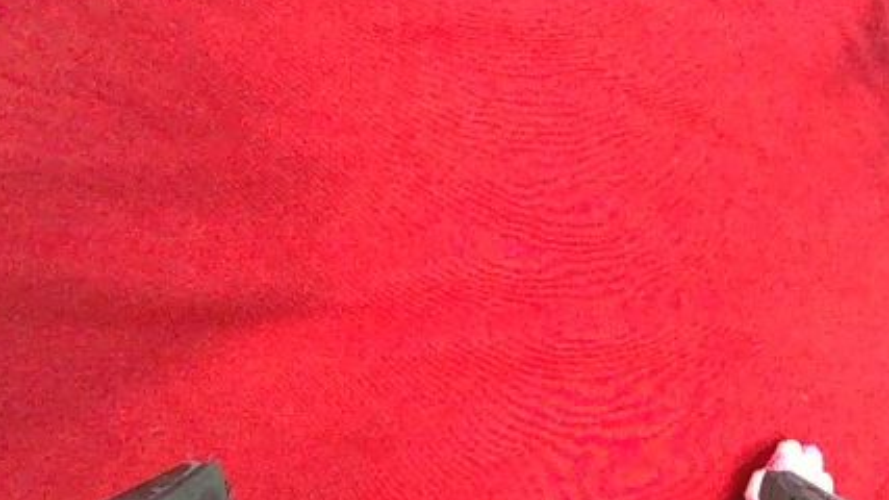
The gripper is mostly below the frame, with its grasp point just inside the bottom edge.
| the cloth at x=467, y=194 lateral side relative to the gripper | Left. |
| the cloth at x=467, y=194 forward distance from tips along the approach axis | 0.117 m. |
